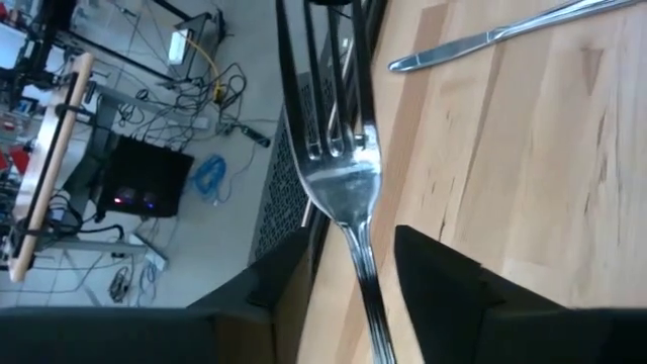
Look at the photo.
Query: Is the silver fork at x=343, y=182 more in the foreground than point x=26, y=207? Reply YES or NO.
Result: YES
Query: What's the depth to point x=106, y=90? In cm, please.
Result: That's 205.0 centimetres.
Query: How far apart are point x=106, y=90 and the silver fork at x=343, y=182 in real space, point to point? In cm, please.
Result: Just about 246.5 centimetres.
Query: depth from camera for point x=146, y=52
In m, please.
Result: 2.986 metres or so.
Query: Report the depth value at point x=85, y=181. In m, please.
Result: 2.026 metres from the camera.
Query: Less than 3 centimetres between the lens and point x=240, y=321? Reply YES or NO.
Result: NO
